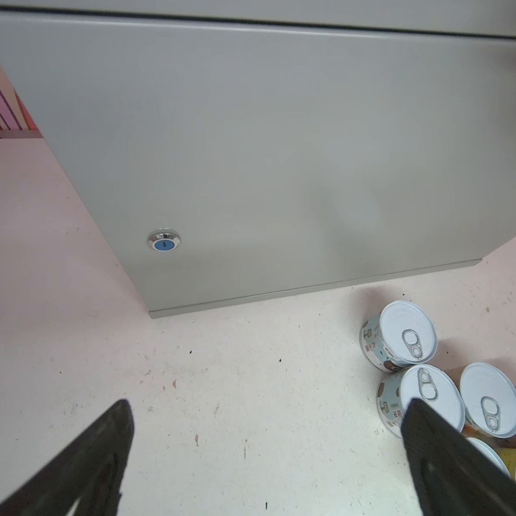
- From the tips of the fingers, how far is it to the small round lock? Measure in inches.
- 7.1 in
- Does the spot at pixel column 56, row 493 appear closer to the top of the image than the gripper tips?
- no
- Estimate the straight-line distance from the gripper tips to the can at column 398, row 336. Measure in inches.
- 12.3 in
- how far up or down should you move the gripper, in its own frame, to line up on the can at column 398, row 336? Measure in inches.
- 6.2 in down
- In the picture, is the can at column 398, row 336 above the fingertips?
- yes
